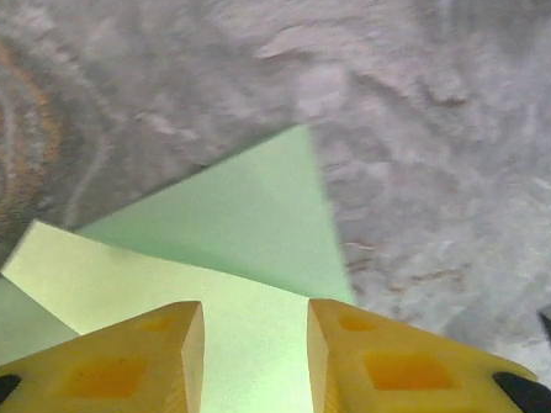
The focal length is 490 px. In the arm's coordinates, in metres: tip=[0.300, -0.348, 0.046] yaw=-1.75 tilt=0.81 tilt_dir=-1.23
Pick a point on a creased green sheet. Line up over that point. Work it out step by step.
Creased green sheet: at (94, 285)
Going straight down, the gripper lands at: (169, 285)
Error right in the image ≈ -0.019 m
Error up in the image ≈ 0.005 m
Image right, in the arm's axes = (cos(yaw), sin(yaw)) = (cos(-1.75), sin(-1.75)) = (-0.178, -0.984)
Image up, in the arm's axes = (-sin(yaw), cos(yaw)) = (0.984, -0.178)
Move = error right × image right + error up × image up = -0.019 × (-0.178, -0.984) + 0.005 × (0.984, -0.178) = (0.008, 0.018) m
New position = tip + move = (0.300, -0.348) + (0.008, 0.018) = (0.308, -0.330) m
Distance to move = √(0.008² + 0.018²) = 0.01970 m
Lined up before the move (within 0.02 m)? 0.01970 < 0.02, so yes
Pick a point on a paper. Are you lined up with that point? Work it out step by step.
Paper: at (253, 217)
Going straight down, the gripper lands at: (169, 285)
Error right in the image ≈ 0.026 m
Error up in the image ≈ 0.012 m
Image right, in the arm's axes = (cos(yaw), sin(yaw)) = (cos(-1.75), sin(-1.75)) = (-0.178, -0.984)
Image up, in the arm's axes = (-sin(yaw), cos(yaw)) = (0.984, -0.178)
Move = error right × image right + error up × image up = 0.026 × (-0.178, -0.984) + 0.012 × (0.984, -0.178) = (0.007, -0.028) m
New position = tip + move = (0.300, -0.348) + (0.007, -0.028) = (0.307, -0.376) m
Distance to move = √(0.007² + (-0.028)²) = 0.029 m
Lined up (within 0.02 m)? 0.029 ≥ 0.02, so no
